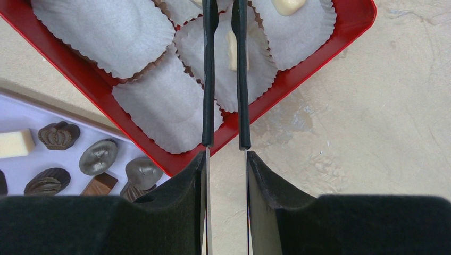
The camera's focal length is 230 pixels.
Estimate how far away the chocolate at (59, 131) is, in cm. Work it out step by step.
Real span ≈ 2.4 cm
Opposite edges: (59, 122), (59, 150)
Span in pixels = 150 − 122 = 28 px
Depth = focal length × real span ÷ span in pixels = 230 × 2.4 ÷ 28 = 19.7 cm
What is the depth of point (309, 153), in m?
0.266
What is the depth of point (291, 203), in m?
0.069
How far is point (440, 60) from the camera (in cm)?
26.5
